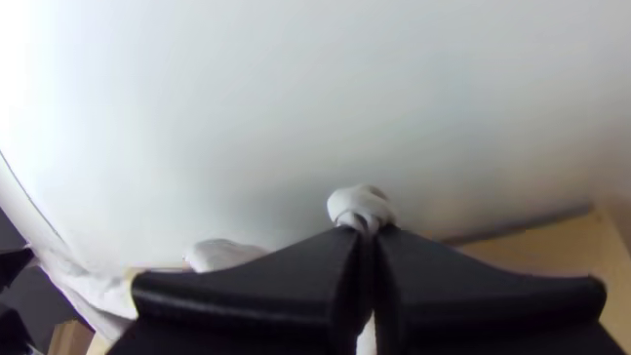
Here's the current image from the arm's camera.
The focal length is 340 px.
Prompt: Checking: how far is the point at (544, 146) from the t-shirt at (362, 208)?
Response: 49.1 cm

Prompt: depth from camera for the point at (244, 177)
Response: 57.9 cm

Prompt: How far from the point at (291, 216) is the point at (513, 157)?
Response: 40.2 cm

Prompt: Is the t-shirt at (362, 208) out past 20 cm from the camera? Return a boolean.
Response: false

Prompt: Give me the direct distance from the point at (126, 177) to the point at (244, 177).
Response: 29.2 cm

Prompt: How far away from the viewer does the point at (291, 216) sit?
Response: 62.0 cm

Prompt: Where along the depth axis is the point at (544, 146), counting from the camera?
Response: 44.4 cm

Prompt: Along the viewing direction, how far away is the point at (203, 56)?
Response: 45.0 cm

